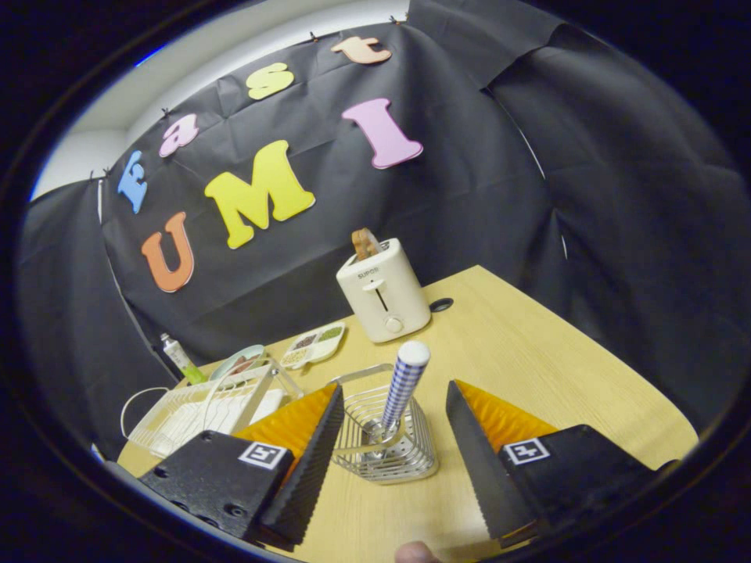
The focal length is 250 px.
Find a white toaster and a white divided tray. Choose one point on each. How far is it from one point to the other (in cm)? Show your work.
White toaster: pixel (382, 290), depth ≈ 39.2 cm
White divided tray: pixel (313, 346), depth ≈ 51.5 cm
Gap across the image ≈ 21.1 cm
Depth gap = 51.5 - 39.2 = 12.3 cm
Straight-line distance = sqrt(gap across the image^2 + depth gap^2) = sqrt(21.1^2 + 12.3^2) = 24.4 cm
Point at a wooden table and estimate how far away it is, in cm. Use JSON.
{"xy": [551, 368], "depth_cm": 20.9}
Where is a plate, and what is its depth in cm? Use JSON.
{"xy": [239, 363], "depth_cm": 59.0}
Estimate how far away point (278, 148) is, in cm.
60.7
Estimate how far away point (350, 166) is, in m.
0.64
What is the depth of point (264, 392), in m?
0.28
